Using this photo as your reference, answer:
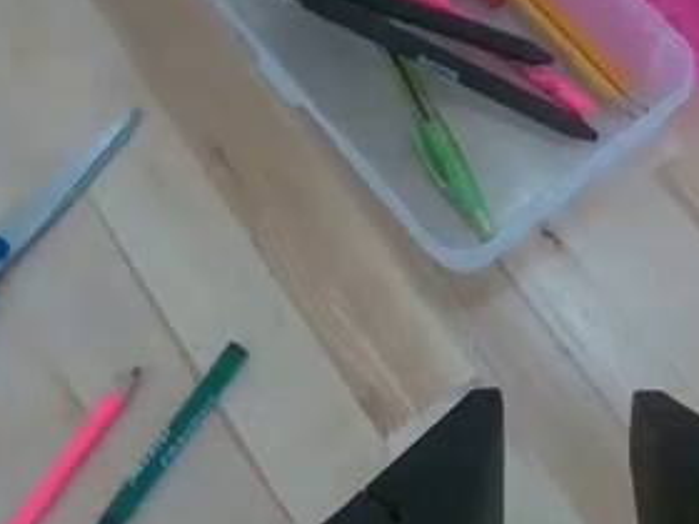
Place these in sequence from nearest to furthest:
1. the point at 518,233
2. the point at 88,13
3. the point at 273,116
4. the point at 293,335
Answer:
the point at 518,233
the point at 293,335
the point at 273,116
the point at 88,13

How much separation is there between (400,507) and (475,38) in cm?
29.8

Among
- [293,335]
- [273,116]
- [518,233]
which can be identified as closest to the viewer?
[518,233]

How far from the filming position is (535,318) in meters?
0.318

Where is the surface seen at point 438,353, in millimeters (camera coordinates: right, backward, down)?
(36, -319, 36)

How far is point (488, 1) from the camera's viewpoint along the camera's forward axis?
0.356 meters

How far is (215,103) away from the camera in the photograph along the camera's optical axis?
0.367 metres

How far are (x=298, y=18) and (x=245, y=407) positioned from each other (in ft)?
0.563

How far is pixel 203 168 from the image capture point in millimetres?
357

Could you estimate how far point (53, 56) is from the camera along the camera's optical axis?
0.384 meters

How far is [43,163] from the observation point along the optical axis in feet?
1.205

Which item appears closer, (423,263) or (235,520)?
(235,520)

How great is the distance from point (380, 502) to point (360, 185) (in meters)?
0.279

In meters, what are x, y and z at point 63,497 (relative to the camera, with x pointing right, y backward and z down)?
(-0.104, -0.321, 0.088)

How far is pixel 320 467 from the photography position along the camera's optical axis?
0.311 meters

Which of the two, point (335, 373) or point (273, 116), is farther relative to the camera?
point (273, 116)

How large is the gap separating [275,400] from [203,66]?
15.2 centimetres

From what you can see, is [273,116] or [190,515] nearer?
[190,515]

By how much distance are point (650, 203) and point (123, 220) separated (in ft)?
0.717

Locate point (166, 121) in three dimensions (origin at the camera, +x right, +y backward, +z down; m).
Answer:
(-0.076, -0.367, -0.060)

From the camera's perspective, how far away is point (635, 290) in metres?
0.316

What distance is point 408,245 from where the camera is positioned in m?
0.335

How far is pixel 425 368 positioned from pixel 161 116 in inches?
6.24
